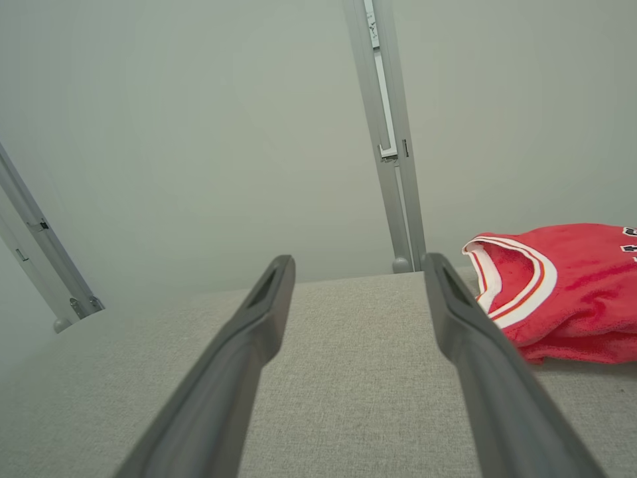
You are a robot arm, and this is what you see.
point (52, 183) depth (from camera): 91.2 centimeters
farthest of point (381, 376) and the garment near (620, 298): Point (381, 376)
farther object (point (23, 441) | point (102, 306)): Point (102, 306)
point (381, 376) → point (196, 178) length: 66.1 centimeters
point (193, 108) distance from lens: 72.0 centimeters
